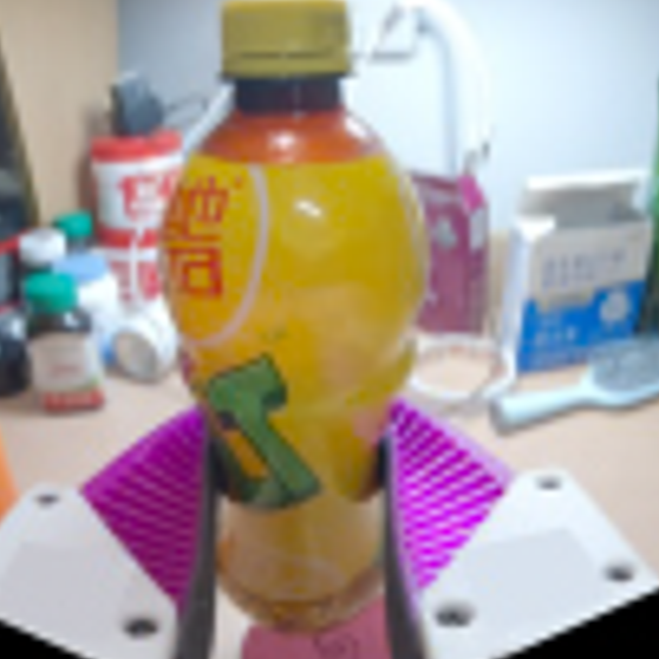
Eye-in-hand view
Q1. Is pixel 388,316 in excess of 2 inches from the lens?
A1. yes

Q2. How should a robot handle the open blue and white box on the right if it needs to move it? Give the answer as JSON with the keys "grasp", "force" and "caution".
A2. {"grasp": "hold it by two opposite sides of the body, not by the open flap", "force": "gentle", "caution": "keep it upright because the top is open and anything inside could fall out"}

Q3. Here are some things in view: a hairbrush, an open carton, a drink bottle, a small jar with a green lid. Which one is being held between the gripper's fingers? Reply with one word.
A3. Bottle

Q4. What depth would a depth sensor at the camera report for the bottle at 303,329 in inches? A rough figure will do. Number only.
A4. 4

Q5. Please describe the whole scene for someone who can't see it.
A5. Two white gripper jaws with purple ribbed fingers are at the front of a cluttered tabletop, with a tall container of yellow liquid between them. Behind it are small containers and red and white tubs on the left, and a blue and white carton and a pale brush on the right. The background is blurry, with a light-coloured wall.

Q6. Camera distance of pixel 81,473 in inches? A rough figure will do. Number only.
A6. 15

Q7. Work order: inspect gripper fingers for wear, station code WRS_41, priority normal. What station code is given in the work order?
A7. The station code in the work order is WRS_41.

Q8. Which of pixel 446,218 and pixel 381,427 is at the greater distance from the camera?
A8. pixel 446,218

